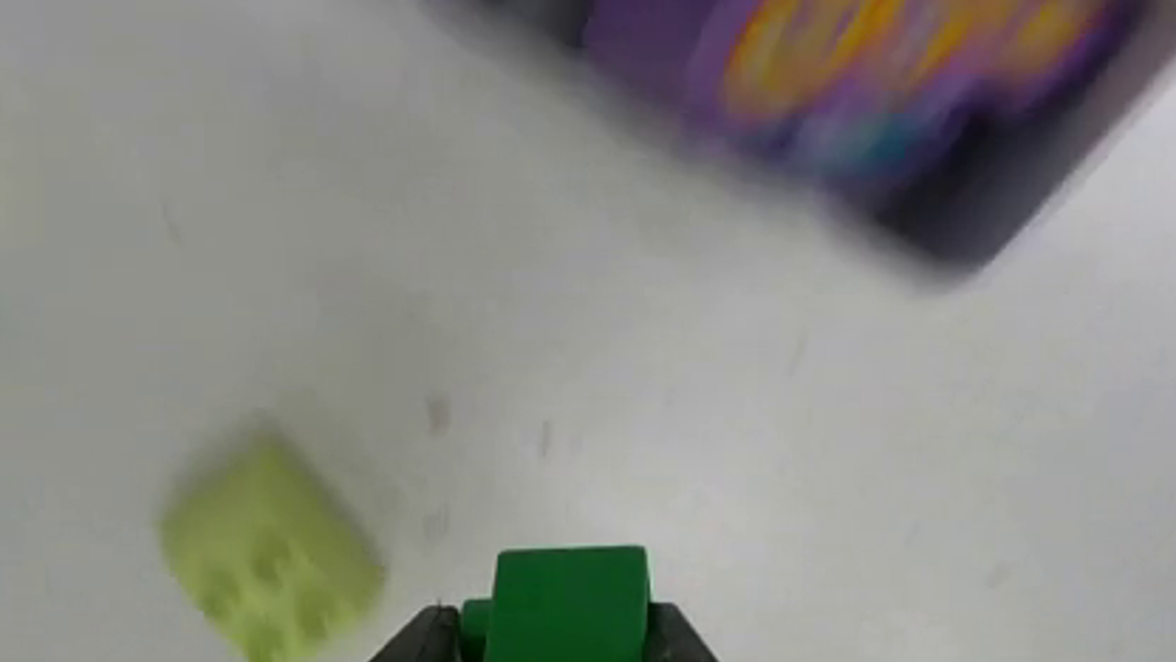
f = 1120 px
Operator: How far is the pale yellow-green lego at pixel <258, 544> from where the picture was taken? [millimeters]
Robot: roughly 239 mm
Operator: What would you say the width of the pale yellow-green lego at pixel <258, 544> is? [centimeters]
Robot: roughly 3.6 cm
